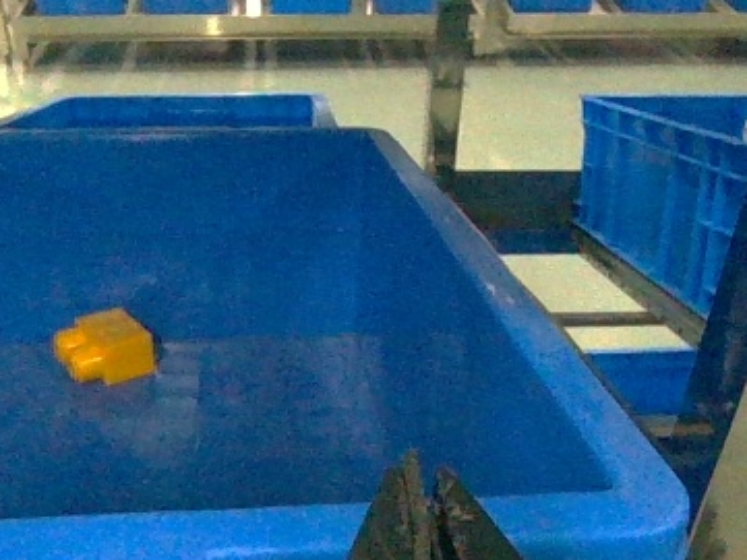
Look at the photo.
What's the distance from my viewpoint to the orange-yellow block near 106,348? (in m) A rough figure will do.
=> 0.59 metres.
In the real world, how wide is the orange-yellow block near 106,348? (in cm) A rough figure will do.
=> 7 centimetres.
